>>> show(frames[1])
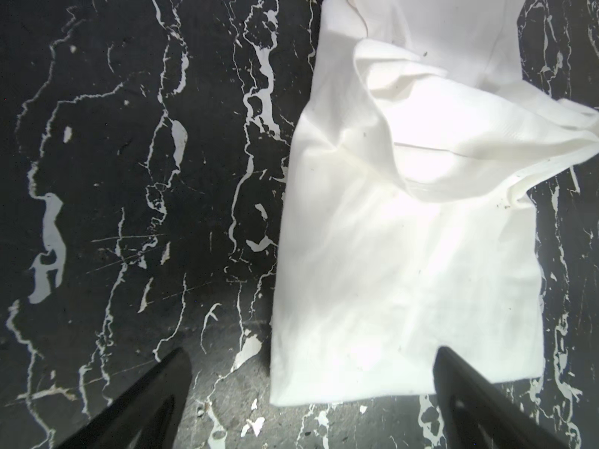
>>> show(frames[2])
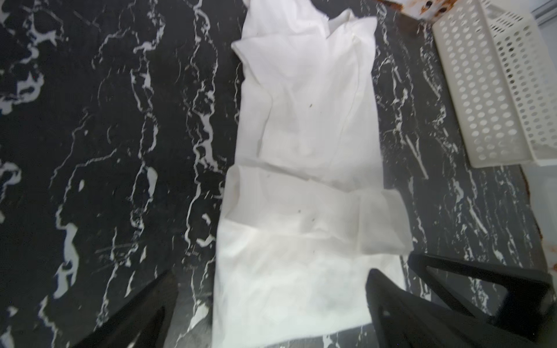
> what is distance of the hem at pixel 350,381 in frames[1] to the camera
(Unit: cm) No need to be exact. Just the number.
16
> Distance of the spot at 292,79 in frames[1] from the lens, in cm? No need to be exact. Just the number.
18
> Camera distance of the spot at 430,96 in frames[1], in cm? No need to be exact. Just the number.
15
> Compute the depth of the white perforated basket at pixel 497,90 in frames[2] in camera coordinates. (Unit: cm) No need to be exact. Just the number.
34
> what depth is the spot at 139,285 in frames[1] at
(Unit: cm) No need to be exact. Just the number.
15
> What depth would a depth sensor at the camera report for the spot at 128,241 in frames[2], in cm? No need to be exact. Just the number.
17
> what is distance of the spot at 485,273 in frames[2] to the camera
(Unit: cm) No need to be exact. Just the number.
14
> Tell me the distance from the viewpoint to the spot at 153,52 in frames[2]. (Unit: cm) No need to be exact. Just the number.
21
